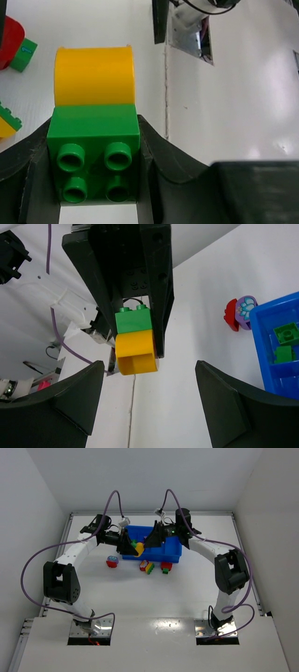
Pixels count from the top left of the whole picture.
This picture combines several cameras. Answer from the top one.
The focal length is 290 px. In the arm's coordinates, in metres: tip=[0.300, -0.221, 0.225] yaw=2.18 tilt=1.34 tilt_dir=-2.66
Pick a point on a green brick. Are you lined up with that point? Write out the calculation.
Green brick: pixel (94, 147)
Going straight down, the gripper lands at: (98, 121)
Gap right in the image ≈ -0.020 m
Gap up in the image ≈ -0.023 m
Image right, in the arm's axes = (cos(yaw), sin(yaw)) = (cos(2.18), sin(2.18)) = (-0.572, 0.820)
Image up, in the arm's axes = (-sin(yaw), cos(yaw)) = (-0.820, -0.572)
Move = gap right · image right + gap up · image up = -0.020 · (-0.572, 0.820) + (-0.023) · (-0.820, -0.572) = (0.030, -0.003) m
Goal = tip + move = (0.300, -0.221) + (0.030, -0.003) = (0.330, -0.224) m
Length of the move = √(0.030² + (-0.003)²) = 0.030 m
Lined up (within 0.02 m)? 0.030 ≥ 0.02, so no
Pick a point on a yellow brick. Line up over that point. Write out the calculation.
Yellow brick: pixel (94, 74)
Going straight down, the gripper lands at: (98, 121)
Gap right in the image ≈ -0.020 m
Gap up in the image ≈ 0.007 m
Image right, in the arm's axes = (cos(yaw), sin(yaw)) = (cos(2.18), sin(2.18)) = (-0.572, 0.820)
Image up, in the arm's axes = (-sin(yaw), cos(yaw)) = (-0.820, -0.572)
Move = gap right · image right + gap up · image up = -0.020 · (-0.572, 0.820) + 0.007 · (-0.820, -0.572) = (0.006, -0.020) m
Goal = tip + move = (0.300, -0.221) + (0.006, -0.020) = (0.306, -0.241) m
Length of the move = √(0.006² + (-0.020)²) = 0.021 m
Already lined up (within 0.02 m)? 0.021 ≥ 0.02, so no
